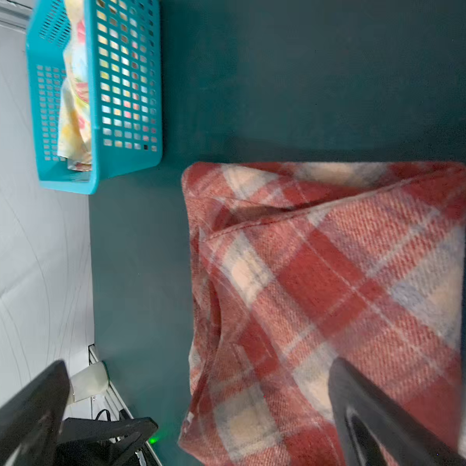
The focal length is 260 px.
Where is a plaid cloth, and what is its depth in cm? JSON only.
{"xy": [328, 248], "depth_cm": 17.2}
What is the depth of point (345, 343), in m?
0.167
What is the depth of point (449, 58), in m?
0.142
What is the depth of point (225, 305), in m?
0.242
